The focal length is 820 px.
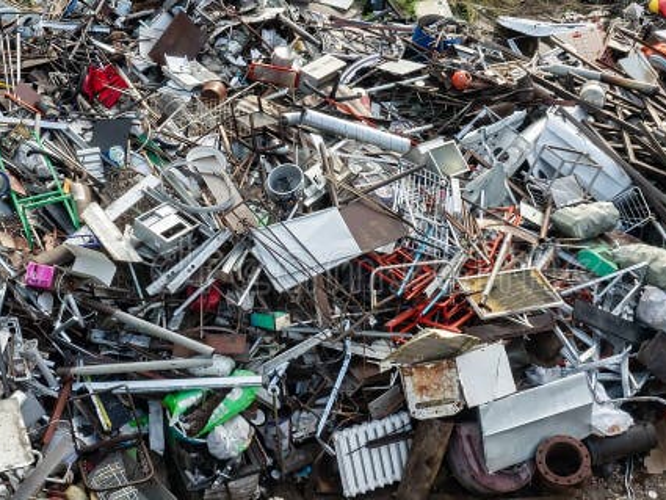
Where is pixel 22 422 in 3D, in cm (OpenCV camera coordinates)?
(-239, 133, 654)

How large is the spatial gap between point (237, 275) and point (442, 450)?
2.32m

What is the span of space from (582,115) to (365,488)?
5.06 metres

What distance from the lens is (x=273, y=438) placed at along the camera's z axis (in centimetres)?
714

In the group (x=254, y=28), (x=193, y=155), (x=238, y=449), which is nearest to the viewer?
(x=238, y=449)

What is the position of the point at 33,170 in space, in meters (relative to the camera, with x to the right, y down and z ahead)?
(-2.91, -0.78, 8.23)

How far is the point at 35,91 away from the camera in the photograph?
384 inches

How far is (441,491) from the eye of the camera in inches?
276

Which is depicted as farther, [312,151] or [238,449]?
[312,151]

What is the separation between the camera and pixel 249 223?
746cm

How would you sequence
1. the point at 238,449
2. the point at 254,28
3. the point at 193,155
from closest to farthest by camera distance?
the point at 238,449 < the point at 193,155 < the point at 254,28

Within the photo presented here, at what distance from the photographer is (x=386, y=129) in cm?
953

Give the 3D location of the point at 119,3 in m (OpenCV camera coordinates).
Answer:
(-2.91, -3.37, 11.50)

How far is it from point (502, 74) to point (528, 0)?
4.53m

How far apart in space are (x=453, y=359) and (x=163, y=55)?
5840 mm

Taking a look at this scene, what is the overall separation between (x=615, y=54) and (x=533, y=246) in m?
4.86

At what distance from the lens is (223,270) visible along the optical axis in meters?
7.21

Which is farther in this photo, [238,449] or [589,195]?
[589,195]

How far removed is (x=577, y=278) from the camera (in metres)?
7.82

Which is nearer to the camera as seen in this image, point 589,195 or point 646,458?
point 646,458

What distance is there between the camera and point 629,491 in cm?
703

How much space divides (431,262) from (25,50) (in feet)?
20.3

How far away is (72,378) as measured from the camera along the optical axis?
7.02 meters
